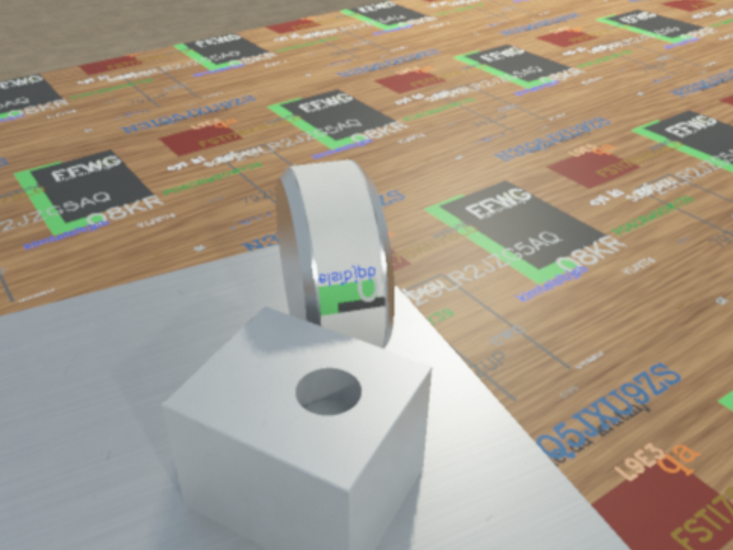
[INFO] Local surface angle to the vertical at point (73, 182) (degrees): 90°
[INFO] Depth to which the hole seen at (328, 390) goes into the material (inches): 0.6in
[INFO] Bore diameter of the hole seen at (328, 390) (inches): 0.9in
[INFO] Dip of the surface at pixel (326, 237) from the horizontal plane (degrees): 41°
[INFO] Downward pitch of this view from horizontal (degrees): 36°
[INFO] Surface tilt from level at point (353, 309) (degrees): 80°
